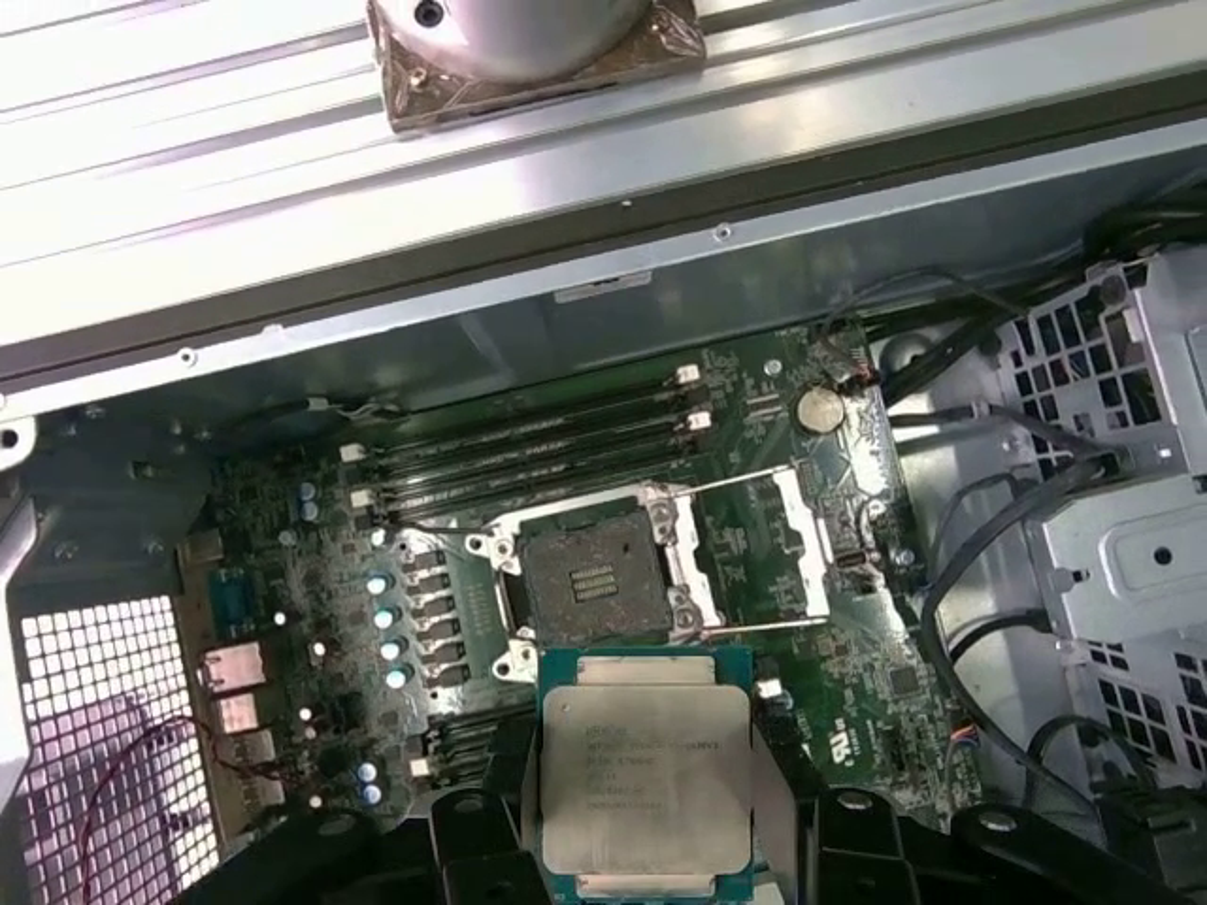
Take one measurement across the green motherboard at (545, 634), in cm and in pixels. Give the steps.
True size ~ 28.4 cm
Edges: (271, 684), (920, 566)
Size in the image = sqrt((920 - 271)**2 + (684 - 566)**2) = 660 px
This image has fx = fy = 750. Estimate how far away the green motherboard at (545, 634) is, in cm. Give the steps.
Distance = focal length * true size / size in the image = 750 * 28.4 / 660 = 32.3 cm
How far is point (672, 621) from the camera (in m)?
0.32
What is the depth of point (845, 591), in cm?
32.5
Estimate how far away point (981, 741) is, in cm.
32.8
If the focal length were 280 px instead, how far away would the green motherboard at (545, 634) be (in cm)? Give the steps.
Distance = focal length * true size / size in the image = 280 * 28.4 / 660 = 12.0 cm
